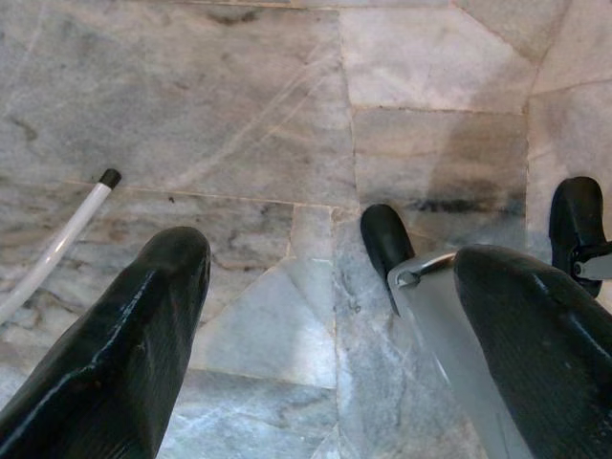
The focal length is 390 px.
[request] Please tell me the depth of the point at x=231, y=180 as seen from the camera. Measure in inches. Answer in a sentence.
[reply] The point at x=231, y=180 sits 26.0 in from the camera.
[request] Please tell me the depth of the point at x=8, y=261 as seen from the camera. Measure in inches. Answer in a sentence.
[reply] The point at x=8, y=261 sits 27.9 in from the camera.
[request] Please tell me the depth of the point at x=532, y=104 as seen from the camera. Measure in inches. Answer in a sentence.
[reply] The point at x=532, y=104 sits 24.2 in from the camera.
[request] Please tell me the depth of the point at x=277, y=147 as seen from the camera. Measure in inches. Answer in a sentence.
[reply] The point at x=277, y=147 sits 25.6 in from the camera.
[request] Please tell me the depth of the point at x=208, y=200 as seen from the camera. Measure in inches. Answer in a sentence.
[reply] The point at x=208, y=200 sits 26.3 in from the camera.
